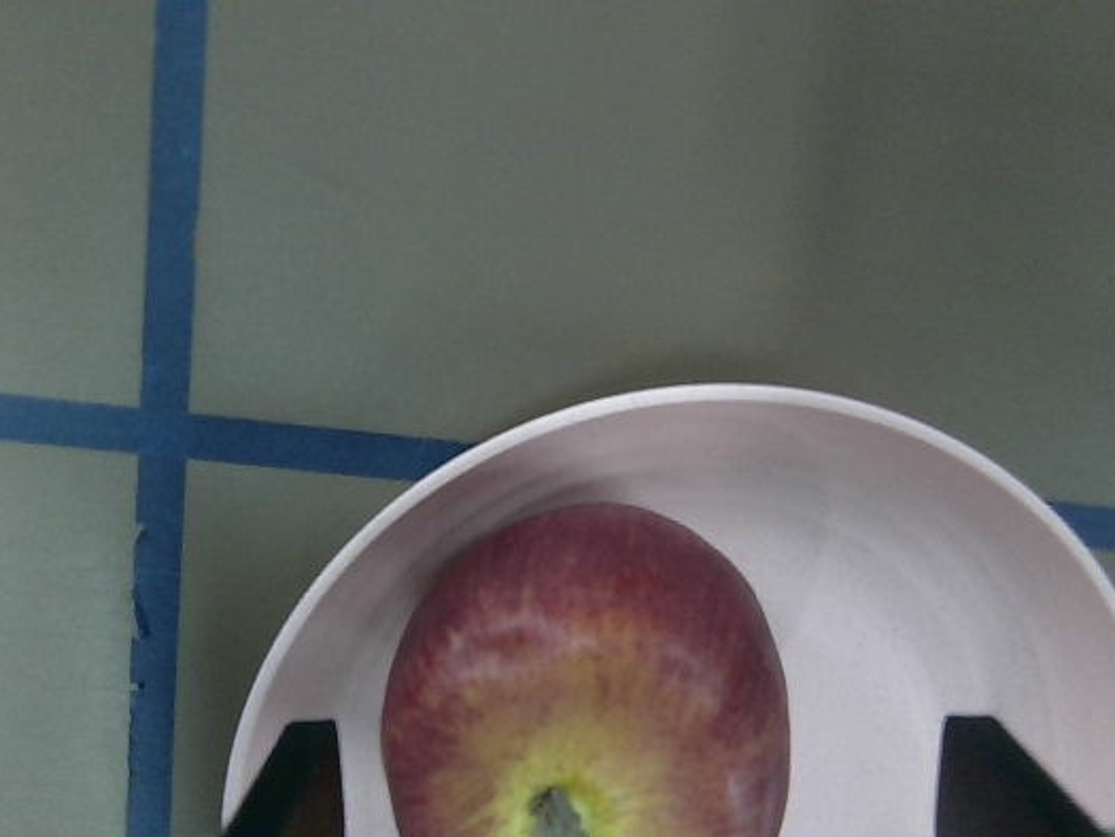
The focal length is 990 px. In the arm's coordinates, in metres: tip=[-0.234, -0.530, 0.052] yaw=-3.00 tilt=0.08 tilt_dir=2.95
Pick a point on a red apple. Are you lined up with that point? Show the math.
Red apple: pixel (587, 706)
Spot straight below the gripper: (637, 747)
Gap right in the image: about -0.009 m
Gap up in the image: about 0.009 m
Image right, in the arm's axes = (cos(yaw), sin(yaw)) = (cos(-3.00), sin(-3.00)) = (-0.990, -0.141)
Image up, in the arm's axes = (-sin(yaw), cos(yaw)) = (0.141, -0.990)
Move = gap right * image right + gap up * image up = -0.009 * (-0.990, -0.141) + 0.009 * (0.141, -0.990) = (0.010, -0.008) m
Goal = tip + move = (-0.234, -0.530) + (0.010, -0.008) = (-0.224, -0.538) m
Length of the move = sqrt(0.010^2 + (-0.008)^2) = 0.013 m
Lined up (within 0.02 m)? 0.013 < 0.02, so yes
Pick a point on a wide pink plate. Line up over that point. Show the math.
Wide pink plate: pixel (922, 589)
Spot straight below the gripper: (637, 747)
Gap right in the image: about 0.069 m
Gap up in the image: about 0.006 m
Image right, in the arm's axes = (cos(yaw), sin(yaw)) = (cos(-3.00), sin(-3.00)) = (-0.990, -0.141)
Image up, in the arm's axes = (-sin(yaw), cos(yaw)) = (0.141, -0.990)
Move = gap right * image right + gap up * image up = 0.069 * (-0.990, -0.141) + 0.006 * (0.141, -0.990) = (-0.067, -0.016) m
Goal = tip + move = (-0.234, -0.530) + (-0.067, -0.016) = (-0.301, -0.546) m
Length of the move = sqrt((-0.067)^2 + (-0.016)^2) = 0.069 m
Already lined up (within 0.02 m)? 0.069 >= 0.02, so no
